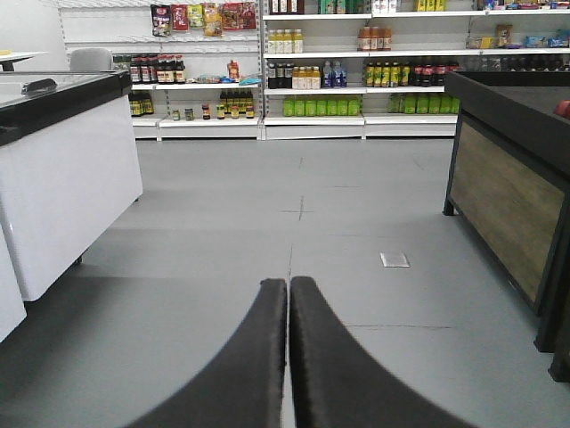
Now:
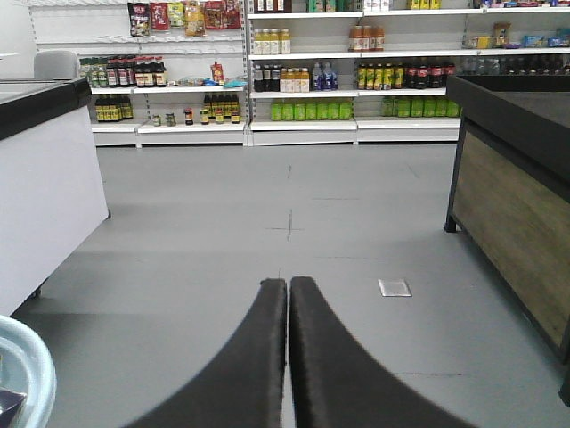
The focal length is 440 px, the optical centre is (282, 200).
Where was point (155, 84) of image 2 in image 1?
[175, 81]
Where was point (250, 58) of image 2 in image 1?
[264, 57]
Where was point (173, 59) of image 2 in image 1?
[192, 57]
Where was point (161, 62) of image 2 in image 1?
[181, 61]
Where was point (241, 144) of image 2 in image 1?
[255, 138]
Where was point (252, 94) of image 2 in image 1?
[266, 91]
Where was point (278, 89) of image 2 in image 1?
[290, 86]
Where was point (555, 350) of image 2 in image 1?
[530, 305]
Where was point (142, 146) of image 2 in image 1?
[162, 139]
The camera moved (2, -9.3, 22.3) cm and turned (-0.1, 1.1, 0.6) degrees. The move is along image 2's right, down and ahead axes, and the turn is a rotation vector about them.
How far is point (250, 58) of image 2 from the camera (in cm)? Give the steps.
Match in image 1: (264, 57)
Lens distortion: small
Corrected for the turn = (264, 57) rotated by (0.1, -1.1, -0.6) degrees = (254, 56)
Parallax in x = 254 - 250 = 4 px, too small to triangulate
Depth by eye: about 362.4 cm
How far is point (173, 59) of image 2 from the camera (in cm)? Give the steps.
Match in image 1: (192, 57)
Lens distortion: small
Corrected for the turn = (192, 57) rotated by (0.1, -1.1, -0.6) degrees = (182, 57)
Parallax in x = 182 - 173 = 9 px, too small to triangulate
Depth by eye: about 392.6 cm
